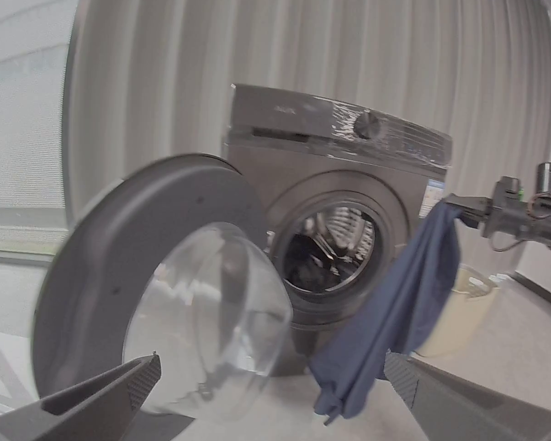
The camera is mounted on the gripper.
What is the distance between the surface at 347,341 and the surface at 330,336, measured point to point in metres? Just the number. 0.210
Checking: how far is the surface at 319,38 from the surface at 257,113 in metres? Just the number. 0.742
Roughly how far is the surface at 287,116 from the surface at 237,107 in the actual scene in metres? Just the number. 0.100
So how far away from us is the surface at 330,336 in this picture in metres? Just the number. 0.669
The surface at 257,113 closer than 0.3 meters to the lens? True or false? False.
Between the surface at 83,359 and the surface at 319,38, what's closest to the camera? surface at 83,359
How far is the surface at 347,341 from me, looking through this camera in metres? Just the number. 0.477
How far does the camera sit from the surface at 237,107 in metres? Just the number. 0.441
